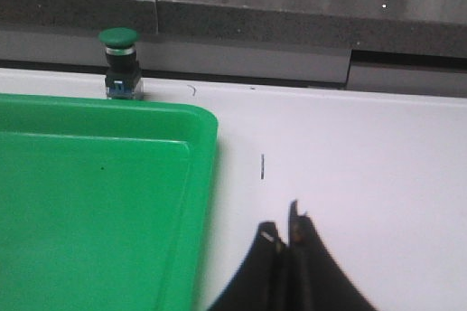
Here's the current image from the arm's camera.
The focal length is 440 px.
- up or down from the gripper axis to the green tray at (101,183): Down
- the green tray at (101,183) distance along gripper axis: 22.3 centimetres
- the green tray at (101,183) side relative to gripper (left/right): Left
